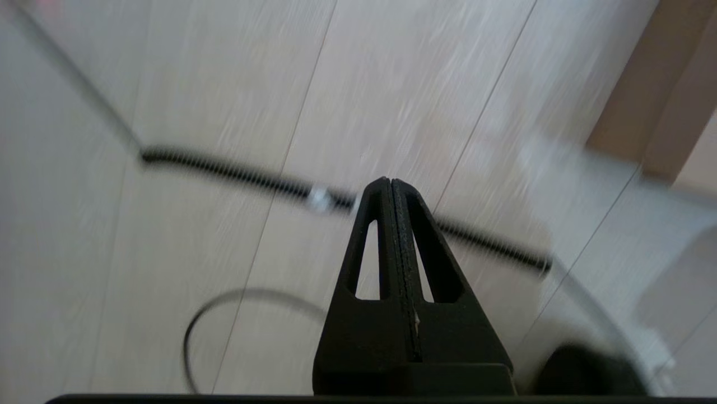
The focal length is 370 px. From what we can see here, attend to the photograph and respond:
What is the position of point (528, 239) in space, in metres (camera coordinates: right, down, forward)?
(0.210, 0.040, 0.448)

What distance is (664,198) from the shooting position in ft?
1.446

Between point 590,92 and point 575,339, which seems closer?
point 590,92

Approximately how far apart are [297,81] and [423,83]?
0.458 feet

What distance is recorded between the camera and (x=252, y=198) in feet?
1.489

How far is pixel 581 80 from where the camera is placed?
1.242 ft

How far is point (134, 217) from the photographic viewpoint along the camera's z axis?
0.470 meters

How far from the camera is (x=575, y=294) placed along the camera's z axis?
0.501 m

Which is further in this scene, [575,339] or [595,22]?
[575,339]

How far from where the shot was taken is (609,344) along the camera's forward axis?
20.91 inches

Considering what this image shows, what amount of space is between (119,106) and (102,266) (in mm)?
224

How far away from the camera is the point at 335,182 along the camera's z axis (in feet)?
1.453

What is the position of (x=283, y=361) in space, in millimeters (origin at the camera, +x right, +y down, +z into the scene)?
(-111, 227, 536)

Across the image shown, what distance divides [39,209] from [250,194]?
287 mm

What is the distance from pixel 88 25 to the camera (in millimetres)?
397

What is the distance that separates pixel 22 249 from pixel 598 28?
2.475 ft
